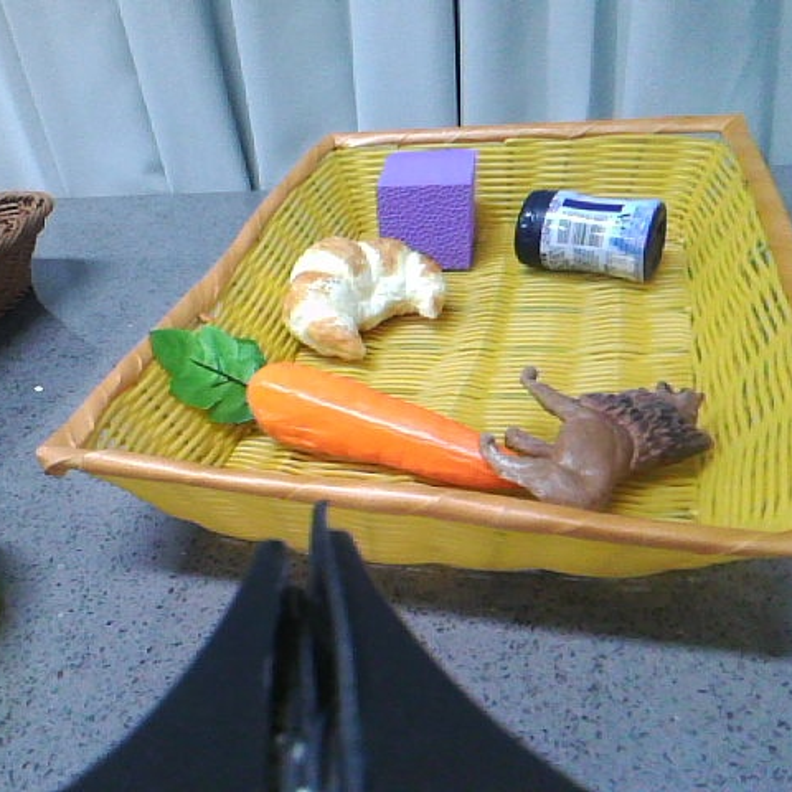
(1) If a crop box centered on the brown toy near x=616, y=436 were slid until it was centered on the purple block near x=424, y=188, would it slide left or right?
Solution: left
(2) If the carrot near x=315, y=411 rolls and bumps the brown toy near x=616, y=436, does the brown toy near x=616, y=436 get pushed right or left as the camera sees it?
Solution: right
